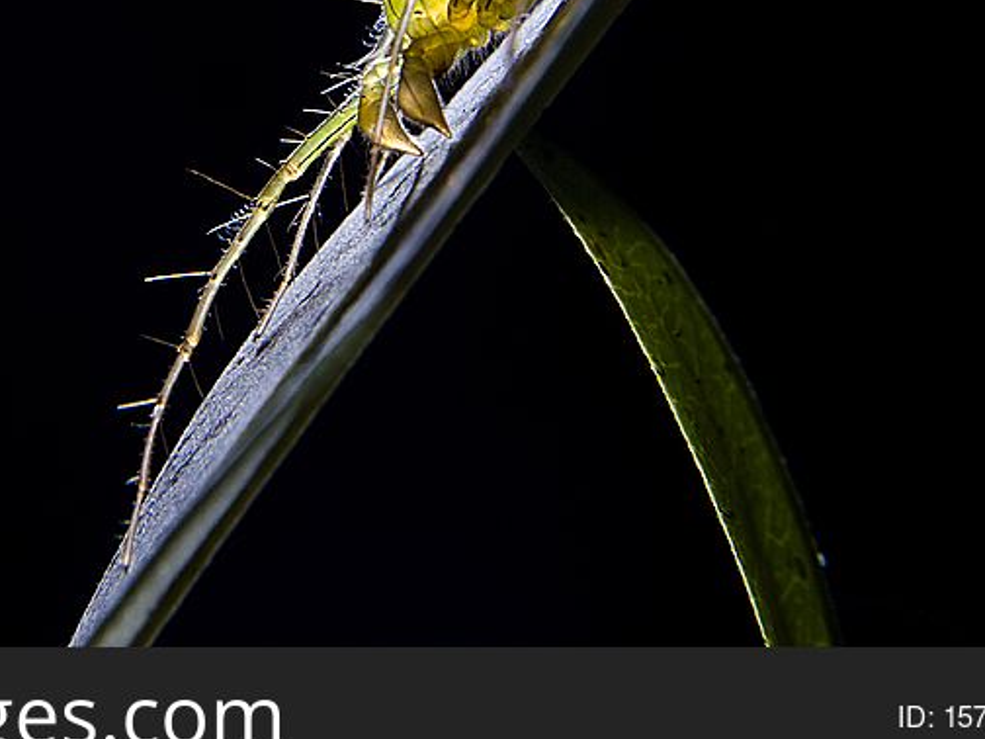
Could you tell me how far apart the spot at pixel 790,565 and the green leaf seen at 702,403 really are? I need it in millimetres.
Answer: 4 mm
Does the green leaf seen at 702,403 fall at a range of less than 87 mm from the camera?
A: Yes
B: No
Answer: A
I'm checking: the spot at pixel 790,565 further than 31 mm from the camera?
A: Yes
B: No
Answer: A
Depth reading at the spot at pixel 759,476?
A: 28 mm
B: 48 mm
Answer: B
